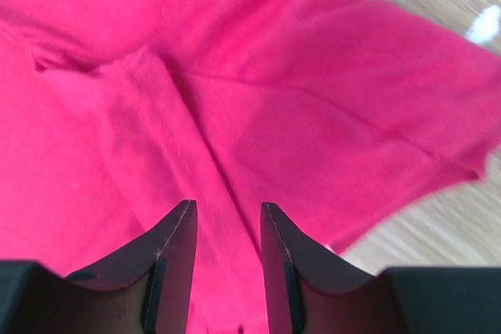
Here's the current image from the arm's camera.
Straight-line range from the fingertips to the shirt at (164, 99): 77 mm.
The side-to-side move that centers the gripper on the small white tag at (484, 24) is 124 mm to the right.
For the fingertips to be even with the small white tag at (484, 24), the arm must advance 87 mm.
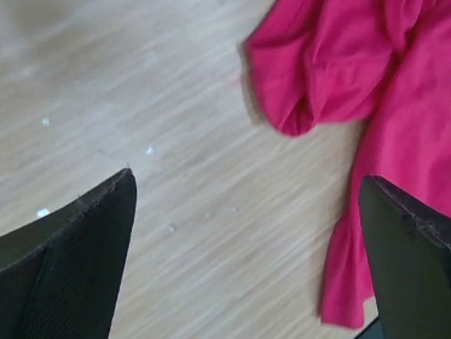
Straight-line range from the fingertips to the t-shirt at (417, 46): 225 mm.
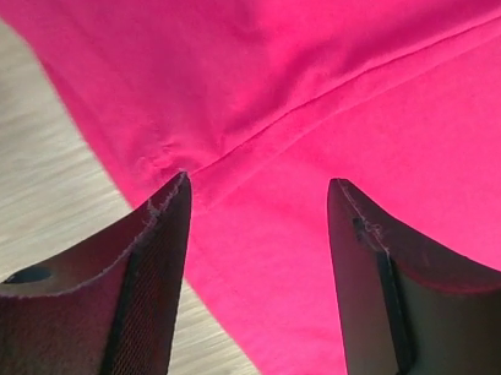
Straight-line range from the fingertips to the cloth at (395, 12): 91 mm.
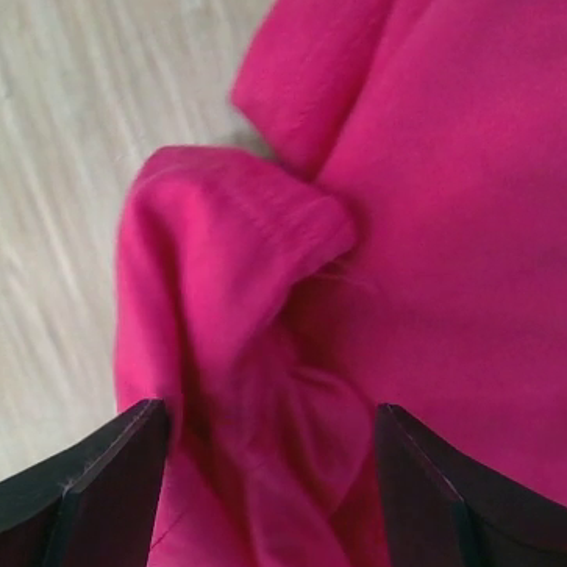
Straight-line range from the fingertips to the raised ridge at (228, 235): 44 mm.
